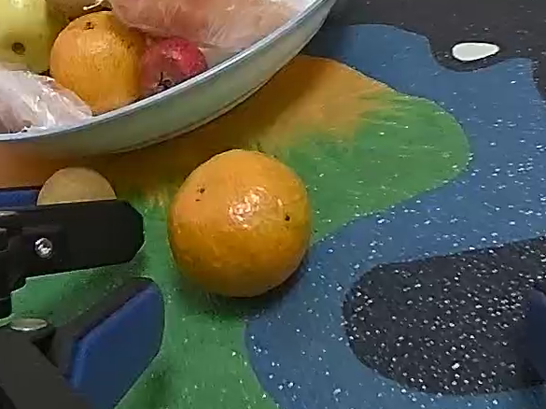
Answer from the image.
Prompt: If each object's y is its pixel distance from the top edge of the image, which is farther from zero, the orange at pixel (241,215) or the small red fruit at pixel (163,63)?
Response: the orange

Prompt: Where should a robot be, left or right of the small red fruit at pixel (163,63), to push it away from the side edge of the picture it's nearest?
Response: left

